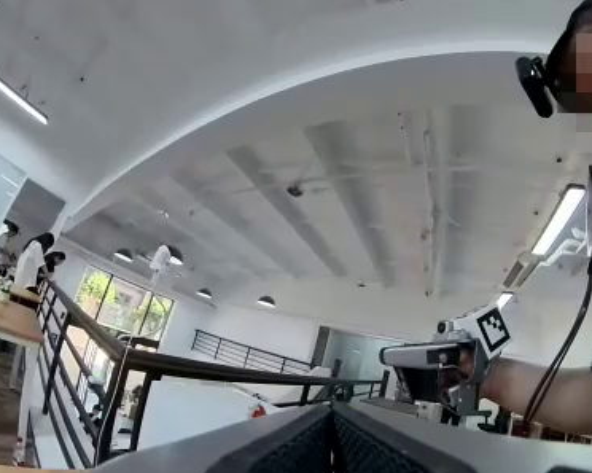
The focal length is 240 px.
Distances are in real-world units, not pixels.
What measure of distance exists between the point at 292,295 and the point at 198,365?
643.7 centimetres

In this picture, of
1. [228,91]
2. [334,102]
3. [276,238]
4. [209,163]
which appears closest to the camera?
[334,102]

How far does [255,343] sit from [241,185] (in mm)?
5093

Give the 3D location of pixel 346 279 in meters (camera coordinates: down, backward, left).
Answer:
(1.266, -6.933, -1.490)

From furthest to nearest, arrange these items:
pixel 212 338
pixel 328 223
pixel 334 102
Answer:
pixel 212 338, pixel 328 223, pixel 334 102

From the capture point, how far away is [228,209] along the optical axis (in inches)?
209.04

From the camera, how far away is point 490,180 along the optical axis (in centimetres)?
228.5

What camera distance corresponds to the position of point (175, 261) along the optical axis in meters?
4.28

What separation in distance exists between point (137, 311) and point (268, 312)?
14.205 feet

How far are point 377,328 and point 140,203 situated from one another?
6.79 metres

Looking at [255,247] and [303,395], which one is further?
[255,247]

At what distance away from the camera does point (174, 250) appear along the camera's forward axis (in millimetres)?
4282

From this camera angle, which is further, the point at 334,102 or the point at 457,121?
the point at 457,121

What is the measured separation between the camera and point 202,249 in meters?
6.87

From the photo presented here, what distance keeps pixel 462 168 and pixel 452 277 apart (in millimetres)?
3203

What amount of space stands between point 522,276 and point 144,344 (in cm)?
991.1

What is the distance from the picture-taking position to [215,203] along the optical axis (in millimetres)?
5076

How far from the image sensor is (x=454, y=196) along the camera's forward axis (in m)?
2.77

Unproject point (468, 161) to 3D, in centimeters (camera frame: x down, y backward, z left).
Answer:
(-90.2, -224.9, -184.7)

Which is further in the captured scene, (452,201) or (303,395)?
(452,201)

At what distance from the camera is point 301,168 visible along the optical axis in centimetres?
360.8

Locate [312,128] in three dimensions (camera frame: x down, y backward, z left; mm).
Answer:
(-1286, -2796, -177)

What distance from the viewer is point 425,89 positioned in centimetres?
77.7
